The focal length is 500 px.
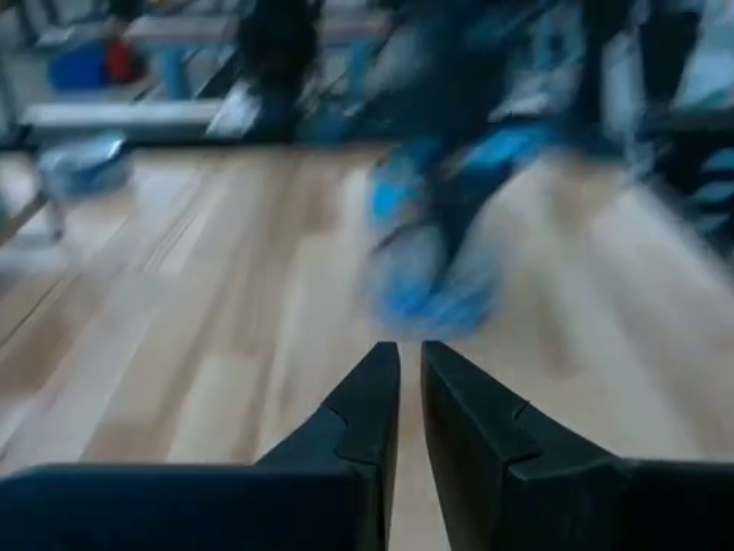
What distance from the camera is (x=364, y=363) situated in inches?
3.62

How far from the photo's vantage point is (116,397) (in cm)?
27.6

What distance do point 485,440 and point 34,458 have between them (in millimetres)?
265

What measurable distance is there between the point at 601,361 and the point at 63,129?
0.67 m

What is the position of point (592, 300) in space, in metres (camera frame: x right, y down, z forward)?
(0.154, 0.017, 0.336)

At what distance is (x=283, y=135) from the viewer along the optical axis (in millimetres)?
592

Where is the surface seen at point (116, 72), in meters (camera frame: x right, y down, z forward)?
(-2.159, -1.750, 4.270)

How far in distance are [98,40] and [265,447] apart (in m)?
5.08

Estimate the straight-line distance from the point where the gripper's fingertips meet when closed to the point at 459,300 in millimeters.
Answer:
228

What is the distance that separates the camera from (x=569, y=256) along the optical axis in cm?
38.2

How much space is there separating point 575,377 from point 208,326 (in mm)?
228

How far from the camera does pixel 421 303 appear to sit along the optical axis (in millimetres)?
327

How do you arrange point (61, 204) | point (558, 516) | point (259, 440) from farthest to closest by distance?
1. point (61, 204)
2. point (259, 440)
3. point (558, 516)

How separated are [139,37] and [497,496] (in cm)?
176.9

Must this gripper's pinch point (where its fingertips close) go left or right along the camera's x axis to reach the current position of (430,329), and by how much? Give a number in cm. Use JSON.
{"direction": "right", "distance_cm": 3.0}

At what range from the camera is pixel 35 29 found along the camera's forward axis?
464.4 centimetres

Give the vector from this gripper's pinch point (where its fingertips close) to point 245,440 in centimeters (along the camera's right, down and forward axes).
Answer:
(-7.2, 6.3, 14.1)

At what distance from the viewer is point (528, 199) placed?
1.520 feet

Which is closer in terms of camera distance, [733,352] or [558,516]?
[558,516]

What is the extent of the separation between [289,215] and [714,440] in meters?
0.35

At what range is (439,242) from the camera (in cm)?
31.1

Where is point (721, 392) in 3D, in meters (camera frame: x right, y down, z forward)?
(0.193, 0.064, 0.267)

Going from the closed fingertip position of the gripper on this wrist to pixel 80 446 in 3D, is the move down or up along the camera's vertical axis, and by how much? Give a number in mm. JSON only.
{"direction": "down", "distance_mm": 67}

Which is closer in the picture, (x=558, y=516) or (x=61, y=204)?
(x=558, y=516)

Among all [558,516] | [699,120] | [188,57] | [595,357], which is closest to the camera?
[558,516]

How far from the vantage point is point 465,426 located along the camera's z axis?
0.237 ft

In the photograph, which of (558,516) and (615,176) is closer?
(558,516)
